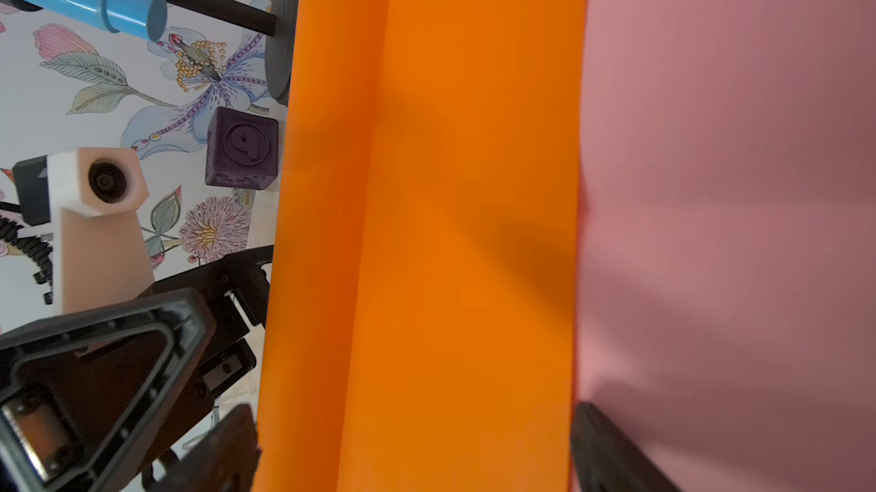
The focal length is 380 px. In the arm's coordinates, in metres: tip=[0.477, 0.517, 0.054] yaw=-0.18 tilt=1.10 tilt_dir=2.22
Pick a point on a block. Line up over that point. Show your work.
Block: at (241, 149)
Where the gripper would land: (495, 413)
Gap right in the picture ≈ -0.274 m
Gap up in the picture ≈ 0.147 m
Picture right, in the arm's axes = (cos(yaw), sin(yaw)) = (cos(-0.18), sin(-0.18)) = (0.984, -0.179)
Picture up, in the arm's axes = (-sin(yaw), cos(yaw)) = (0.179, 0.984)
Move = gap right × picture right + gap up × picture up = -0.274 × (0.984, -0.179) + 0.147 × (0.179, 0.984) = (-0.243, 0.194) m
New position = tip + move = (0.477, 0.517) + (-0.243, 0.194) = (0.234, 0.711) m
Length of the move = √((-0.243)² + 0.194²) = 0.311 m
Already lined up (within 0.02 m)? 0.311 ≥ 0.02, so no
